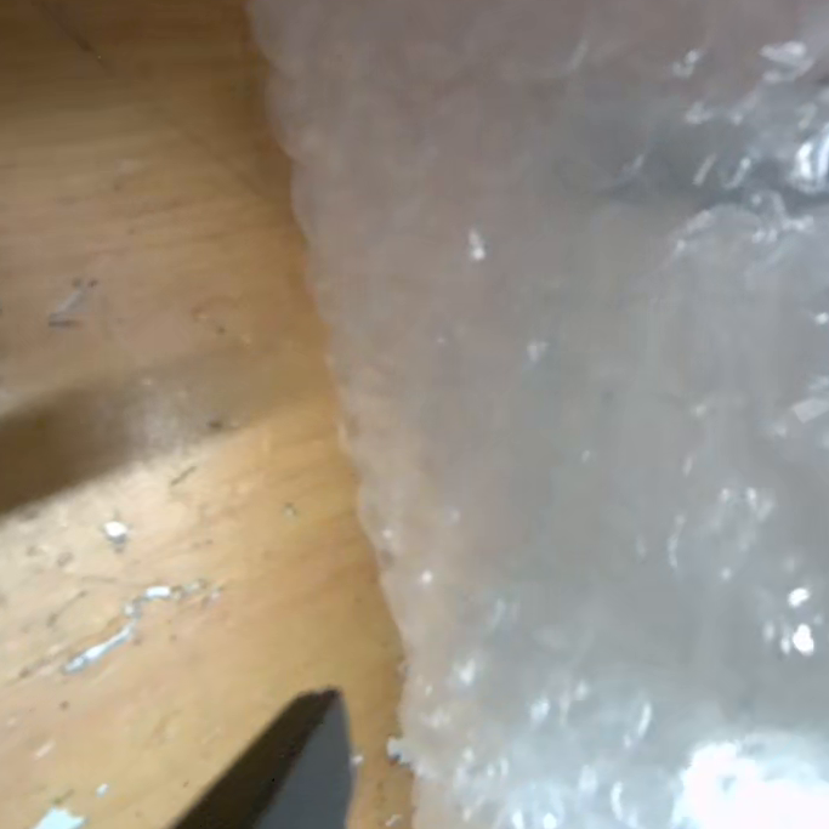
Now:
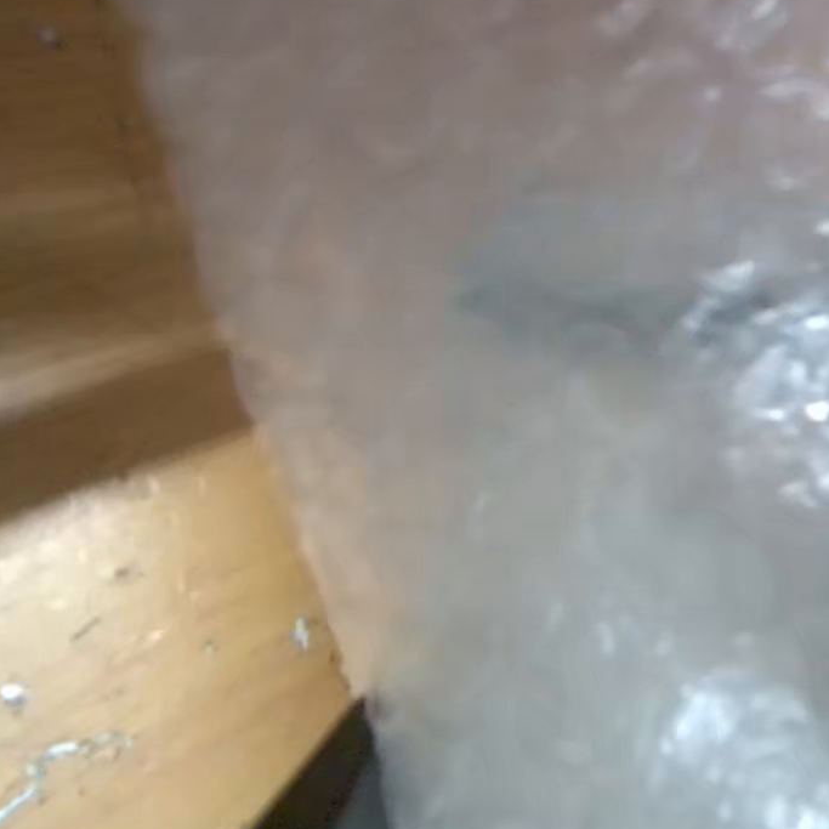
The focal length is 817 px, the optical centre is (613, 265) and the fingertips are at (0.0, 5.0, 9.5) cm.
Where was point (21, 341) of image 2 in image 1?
[138, 184]
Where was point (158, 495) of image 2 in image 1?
[250, 353]
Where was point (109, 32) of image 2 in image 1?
out of view
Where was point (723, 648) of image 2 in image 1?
[774, 488]
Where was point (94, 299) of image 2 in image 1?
[202, 151]
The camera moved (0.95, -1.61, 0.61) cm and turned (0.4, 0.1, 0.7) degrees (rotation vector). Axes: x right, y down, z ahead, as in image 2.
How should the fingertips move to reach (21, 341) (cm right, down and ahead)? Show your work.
Same point in image 1: (138, 184)
Lens distortion: small
With the camera's turn undone = (138, 184) rotated by (-0.4, -0.1, -0.7) degrees = (135, 195)
Shift in y = 195 − 341 = -146 px
Pixels from centre = 195 − 265 = -70 px
Depth = (focal length × move down − pixels from centre × move ahead) ÷ shift = (817 × (-1.61) − (-70) × 0.61) ÷ (-146) = (-1315.37 − (-42.7)) ÷ (-146) = -1272.67 ÷ (-146) = 8.7 cm
Right of the camera = (x − centre x) × depth ÷ focal length = (21 − 613) × 8.7 ÷ 817 = -6.3 cm
Down from the camera = (y − centre y) × depth ÷ focal length = (341 − 265) × 8.7 ÷ 817 = 0.8 cm
From the fingertips = (right, down, depth) − fingertips = (-6.3, 0.8, 8.7) − (0.0, 5.0, 9.5) = (-6.3, -4.2, -0.8) cm
Is that point where the fingertips would close? no
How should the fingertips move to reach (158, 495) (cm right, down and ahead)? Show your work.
Same point in image 1: (250, 353)
Lens distortion: small
With the camera's turn undone = (250, 353) rotated by (-0.4, -0.1, -0.7) degrees = (249, 363)
Shift in y = 363 − 495 = -132 px
Pixels from centre = 363 − 265 = 98 px
Depth = (focal length × move down − pixels from centre × move ahead) ÷ shift = (817 × (-1.61) − 98 × 0.61) ÷ (-132) = (-1315.37 − 59.78) ÷ (-132) = -1375.15 ÷ (-132) = 10.4 cm
Right of the camera ≈ -5.8 cm
Down from the camera ≈ 2.8 cm
From the fingertips = (right, down, depth) − fingertips = (-5.8, 2.8, 10.4) − (0.0, 5.0, 9.5) = (-5.8, -2.2, 0.9) cm
Is that point where the fingertips would close? no
